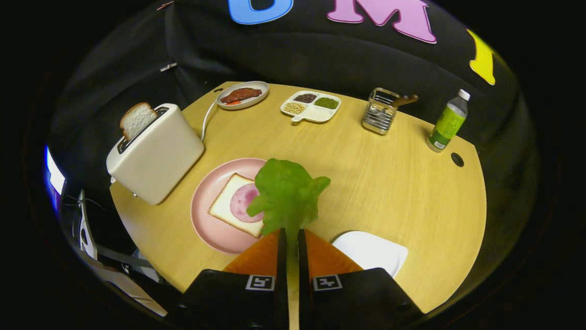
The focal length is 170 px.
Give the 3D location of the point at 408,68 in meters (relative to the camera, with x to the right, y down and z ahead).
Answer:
(0.367, -0.356, 0.351)

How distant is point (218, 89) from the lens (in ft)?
2.19

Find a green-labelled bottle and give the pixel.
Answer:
[448,122]

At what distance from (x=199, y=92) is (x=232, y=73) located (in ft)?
1.07

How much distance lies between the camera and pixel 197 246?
0.25 meters

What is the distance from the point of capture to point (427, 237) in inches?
8.37

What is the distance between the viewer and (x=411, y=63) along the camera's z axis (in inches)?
13.05

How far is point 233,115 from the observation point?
0.51 m

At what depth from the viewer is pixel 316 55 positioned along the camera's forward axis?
0.46 metres

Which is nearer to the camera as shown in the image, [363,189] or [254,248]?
[254,248]

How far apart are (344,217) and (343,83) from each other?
0.52m

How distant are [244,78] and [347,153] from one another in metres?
0.66

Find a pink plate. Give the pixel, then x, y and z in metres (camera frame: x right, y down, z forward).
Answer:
(208,220), at (-0.157, 0.118, 0.269)

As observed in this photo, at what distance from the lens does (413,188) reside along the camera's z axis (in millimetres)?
284

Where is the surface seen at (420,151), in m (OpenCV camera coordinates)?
(0.327, -0.039, 0.342)

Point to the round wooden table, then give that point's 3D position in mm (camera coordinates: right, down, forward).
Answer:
(382, 179), at (184, 34, 310)

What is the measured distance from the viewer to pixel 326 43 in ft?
1.34

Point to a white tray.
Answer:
[372,251]

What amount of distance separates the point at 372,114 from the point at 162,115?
48.6 centimetres

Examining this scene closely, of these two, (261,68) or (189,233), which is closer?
(189,233)

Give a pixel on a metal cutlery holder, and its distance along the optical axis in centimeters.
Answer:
(380, 111), 35.4 centimeters

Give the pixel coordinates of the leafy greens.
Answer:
(288, 194)
